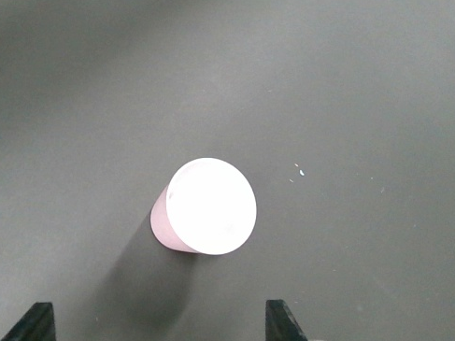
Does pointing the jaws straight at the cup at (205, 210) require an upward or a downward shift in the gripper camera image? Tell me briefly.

Up in the wrist-cam view.

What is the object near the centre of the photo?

A pink cup with a white interior

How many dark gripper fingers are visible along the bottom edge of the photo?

Two fingers

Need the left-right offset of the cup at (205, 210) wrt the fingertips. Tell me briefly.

Best guess: 26 mm to the right.

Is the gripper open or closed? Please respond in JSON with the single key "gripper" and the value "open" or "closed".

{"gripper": "open"}

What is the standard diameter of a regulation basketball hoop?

A regulation basketball hoop has an inside diameter of 18 inches, or about 45.7 centimetres.

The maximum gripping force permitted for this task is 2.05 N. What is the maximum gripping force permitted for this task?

The maximum gripping force permitted is 2.05 N.

